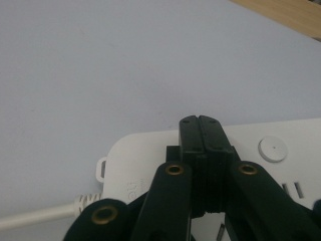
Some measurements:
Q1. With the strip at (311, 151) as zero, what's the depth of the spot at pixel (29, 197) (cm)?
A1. 2.5 cm

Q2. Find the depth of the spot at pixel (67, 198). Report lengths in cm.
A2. 13.6 cm

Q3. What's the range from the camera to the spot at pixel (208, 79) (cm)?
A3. 18.1 cm

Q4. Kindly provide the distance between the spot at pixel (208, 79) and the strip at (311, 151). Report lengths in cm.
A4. 9.5 cm

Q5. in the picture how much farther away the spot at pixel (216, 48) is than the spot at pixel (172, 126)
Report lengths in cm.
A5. 4.0 cm

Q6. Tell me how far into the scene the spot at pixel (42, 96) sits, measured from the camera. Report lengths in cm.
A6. 17.6 cm

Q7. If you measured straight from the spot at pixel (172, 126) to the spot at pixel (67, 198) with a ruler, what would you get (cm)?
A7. 8.2 cm

